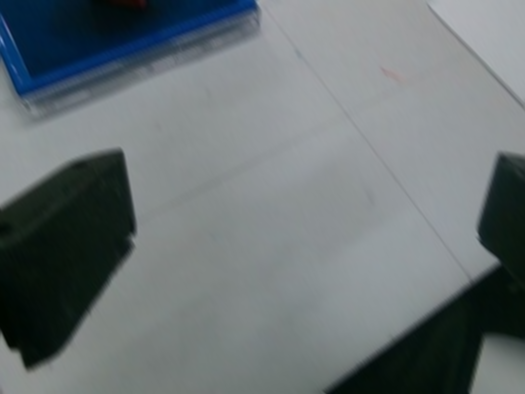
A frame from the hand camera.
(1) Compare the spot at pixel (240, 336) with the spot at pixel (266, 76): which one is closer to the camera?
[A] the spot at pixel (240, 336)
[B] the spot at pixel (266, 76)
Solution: A
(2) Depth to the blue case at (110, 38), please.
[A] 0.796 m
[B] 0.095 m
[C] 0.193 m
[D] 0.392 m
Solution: C
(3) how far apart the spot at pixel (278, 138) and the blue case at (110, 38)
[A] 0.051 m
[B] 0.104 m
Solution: B
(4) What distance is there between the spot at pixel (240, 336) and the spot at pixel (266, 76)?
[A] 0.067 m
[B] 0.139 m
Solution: B
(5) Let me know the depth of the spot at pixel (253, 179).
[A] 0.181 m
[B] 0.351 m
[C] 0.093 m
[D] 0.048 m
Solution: A
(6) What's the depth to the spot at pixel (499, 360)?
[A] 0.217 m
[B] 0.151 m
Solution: B
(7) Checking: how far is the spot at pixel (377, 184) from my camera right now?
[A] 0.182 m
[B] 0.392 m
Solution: A
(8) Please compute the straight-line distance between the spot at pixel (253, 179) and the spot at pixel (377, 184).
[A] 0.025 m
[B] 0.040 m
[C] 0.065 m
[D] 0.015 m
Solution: C
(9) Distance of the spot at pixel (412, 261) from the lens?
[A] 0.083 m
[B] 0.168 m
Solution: B
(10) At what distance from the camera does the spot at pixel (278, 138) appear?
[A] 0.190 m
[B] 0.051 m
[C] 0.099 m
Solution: A
